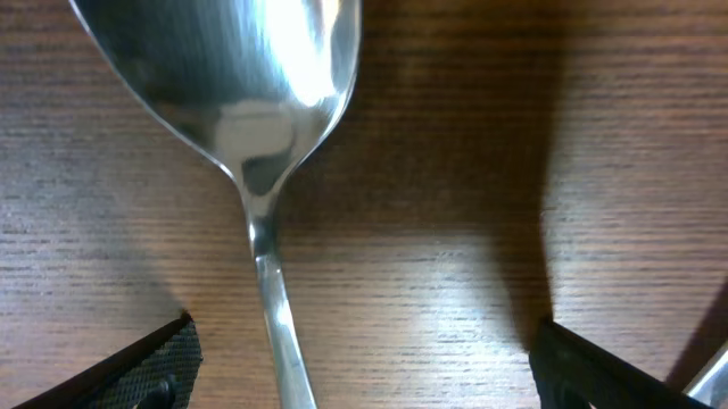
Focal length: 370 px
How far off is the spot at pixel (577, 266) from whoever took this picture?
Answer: 8.5cm.
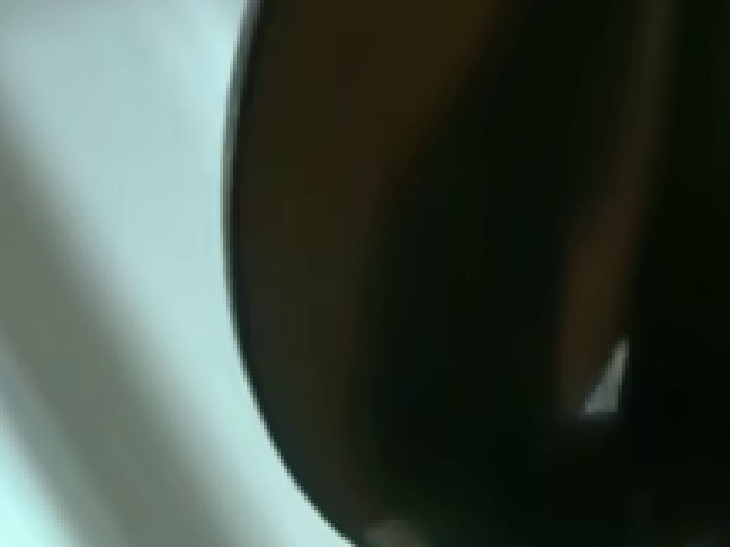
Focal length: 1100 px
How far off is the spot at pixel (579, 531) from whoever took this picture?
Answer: 8.8cm.
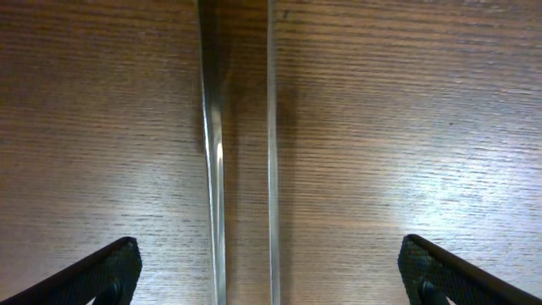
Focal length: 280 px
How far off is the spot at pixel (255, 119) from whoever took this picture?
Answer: 11.1cm.
